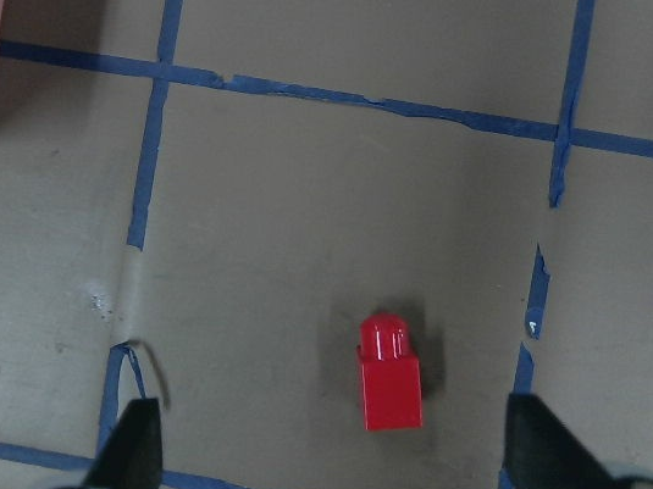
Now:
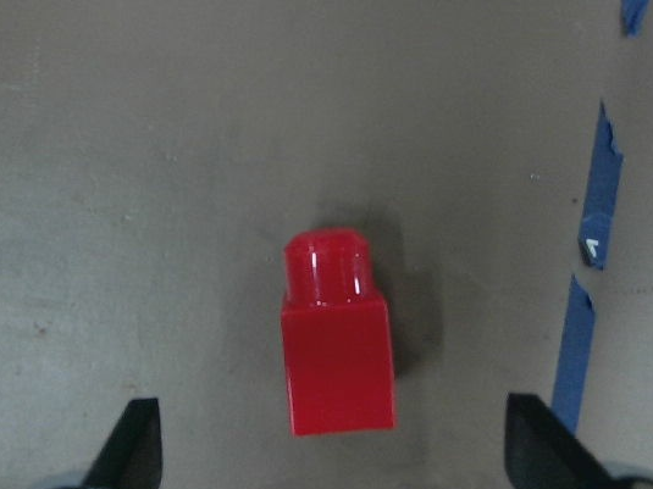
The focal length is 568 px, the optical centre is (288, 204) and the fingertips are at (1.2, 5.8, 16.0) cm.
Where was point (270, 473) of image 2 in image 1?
[345, 454]
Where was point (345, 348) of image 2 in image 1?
[395, 383]
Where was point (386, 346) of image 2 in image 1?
[417, 382]
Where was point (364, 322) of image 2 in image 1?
[406, 370]
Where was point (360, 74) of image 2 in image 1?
[401, 226]
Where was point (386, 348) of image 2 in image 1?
[417, 383]
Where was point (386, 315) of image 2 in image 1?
[417, 365]
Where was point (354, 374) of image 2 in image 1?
[400, 398]
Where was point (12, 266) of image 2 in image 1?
[196, 331]
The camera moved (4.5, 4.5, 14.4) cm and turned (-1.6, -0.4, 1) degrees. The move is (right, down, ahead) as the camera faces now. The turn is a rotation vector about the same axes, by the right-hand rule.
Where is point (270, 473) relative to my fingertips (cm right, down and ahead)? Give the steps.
In image 1: (345, 454)
Lens distortion: small
Without the rotation = (345, 454) rotated by (1.6, 0.4, -1) degrees = (352, 434)
Shift in x = 352 - 270 = 82 px
Pixels from centre = 352 - 288 = 64 px
Depth = (focal length * move right - pixels from centre * move ahead) / shift = (568 * 4.5 - 64 * 14.4) / 82 = (2556 - 921.6) / 82 = 1634.4 / 82 = 19.9 cm
Right of the camera = (x - centre x) * depth / focal length = (270 - 288) * 19.9 / 568 = -0.6 cm
Down from the camera = (y - centre y) * depth / focal length = (473 - 204) * 19.9 / 568 = 9.4 cm
Offset = (right, down, depth) - fingertips = (-0.6, 9.4, 19.9) - (1.2, 5.8, 16.0) = (-1.8, 3.6, 3.9) cm
Between the fingers? no
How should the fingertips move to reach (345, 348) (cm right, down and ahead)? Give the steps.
In image 1: (395, 383)
Lens distortion: small
Without the rotation = (395, 383) rotated by (1.6, 0.4, -1) degrees = (401, 364)
Shift in x = 401 - 345 = 56 px
Pixels from centre = 401 - 288 = 113 px
Depth = (focal length * move right - pixels from centre * move ahead) / shift = (568 * 4.5 - 113 * 14.4) / 56 = (2556 - 1627.2) / 56 = 928.8 / 56 = 16.6 cm
Right of the camera = (x - centre x) * depth / focal length = (345 - 288) * 16.6 / 568 = 1.7 cm
Down from the camera = (y - centre y) * depth / focal length = (348 - 204) * 16.6 / 568 = 4.2 cm
Offset = (right, down, depth) - fingertips = (1.7, 4.2, 16.6) - (1.2, 5.8, 16.0) = (0.5, -1.6, 0.6) cm
Between the fingers? maybe
